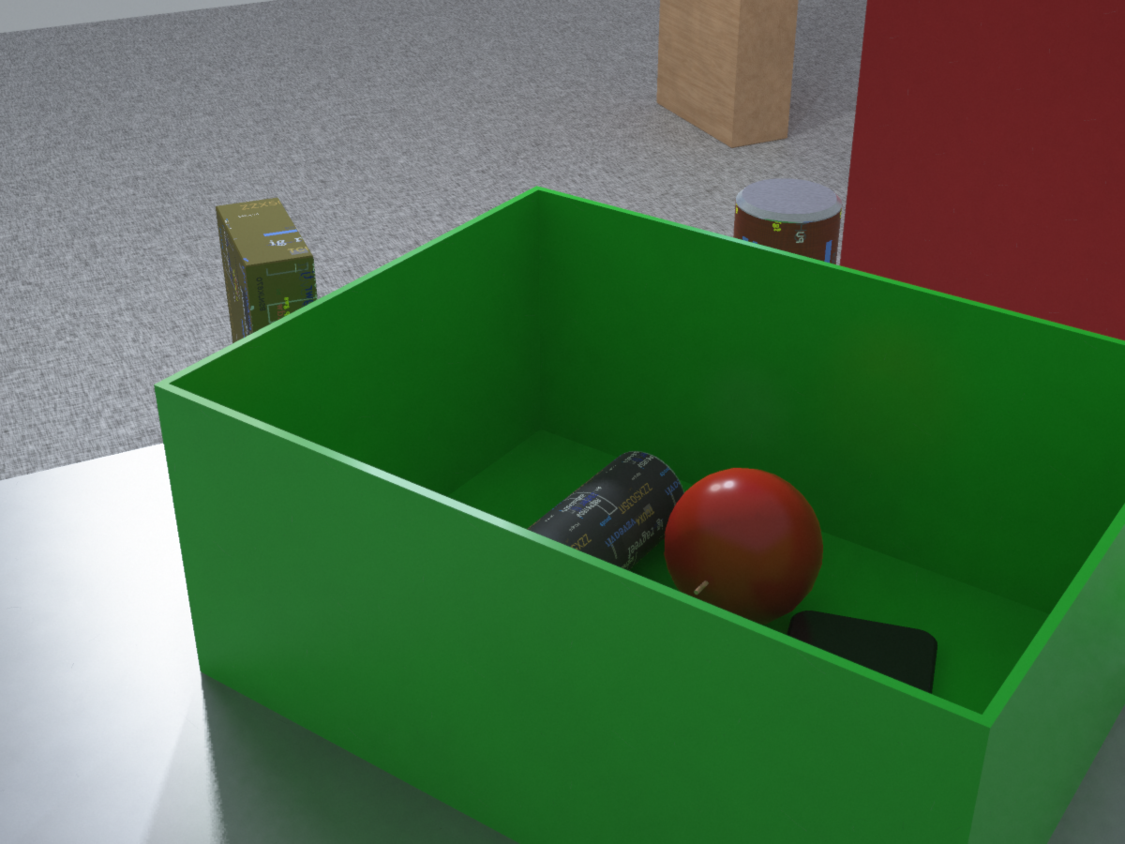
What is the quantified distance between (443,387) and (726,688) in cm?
36.4

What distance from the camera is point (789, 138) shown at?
3993mm

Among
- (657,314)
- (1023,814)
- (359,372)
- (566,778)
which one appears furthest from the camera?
(657,314)

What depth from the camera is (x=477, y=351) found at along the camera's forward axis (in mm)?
884

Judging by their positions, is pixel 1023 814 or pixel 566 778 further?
pixel 566 778

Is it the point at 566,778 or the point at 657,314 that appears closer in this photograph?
the point at 566,778

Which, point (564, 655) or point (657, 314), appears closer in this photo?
point (564, 655)

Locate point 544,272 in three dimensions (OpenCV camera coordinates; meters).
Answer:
(-0.011, -0.092, 0.912)

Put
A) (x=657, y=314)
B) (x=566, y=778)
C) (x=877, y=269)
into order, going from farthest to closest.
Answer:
(x=877, y=269) > (x=657, y=314) > (x=566, y=778)

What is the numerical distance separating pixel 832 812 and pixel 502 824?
0.181 meters

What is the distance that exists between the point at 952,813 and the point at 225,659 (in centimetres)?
38.7

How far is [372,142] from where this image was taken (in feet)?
13.023

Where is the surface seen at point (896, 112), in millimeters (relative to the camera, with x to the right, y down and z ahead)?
(637, -591, 2826)

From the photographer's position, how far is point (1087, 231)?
2443 millimetres

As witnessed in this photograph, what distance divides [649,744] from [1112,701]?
25.7cm

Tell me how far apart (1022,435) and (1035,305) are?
1932 millimetres

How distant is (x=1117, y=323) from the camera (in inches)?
95.57

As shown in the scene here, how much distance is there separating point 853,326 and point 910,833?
1.116 feet

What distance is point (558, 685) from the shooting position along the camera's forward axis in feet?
1.977

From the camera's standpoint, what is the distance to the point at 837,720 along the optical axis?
52.1 cm

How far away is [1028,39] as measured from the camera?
246.5 centimetres

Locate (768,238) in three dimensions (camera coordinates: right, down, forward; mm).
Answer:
(141, -126, 1018)

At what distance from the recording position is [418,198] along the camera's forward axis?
3627 millimetres
